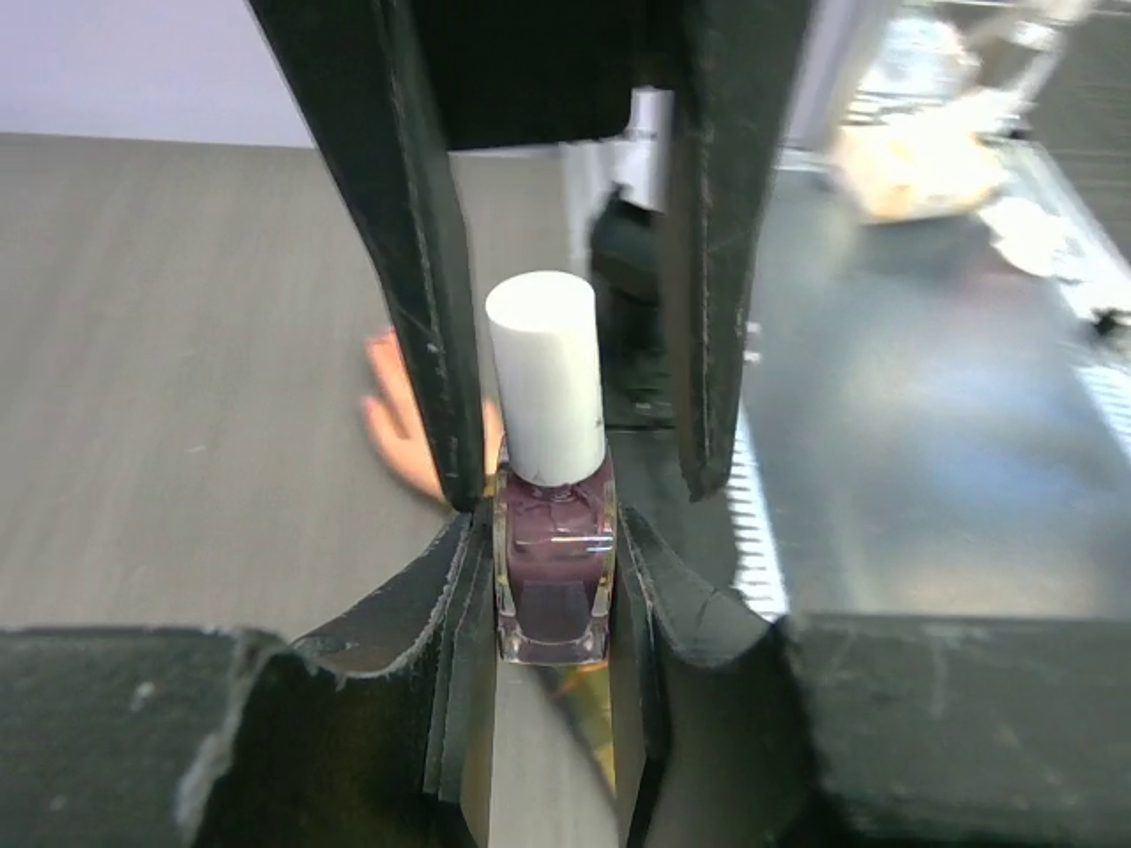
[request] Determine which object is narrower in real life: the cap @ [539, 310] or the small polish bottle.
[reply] The cap
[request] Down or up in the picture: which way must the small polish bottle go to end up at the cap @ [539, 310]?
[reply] Up
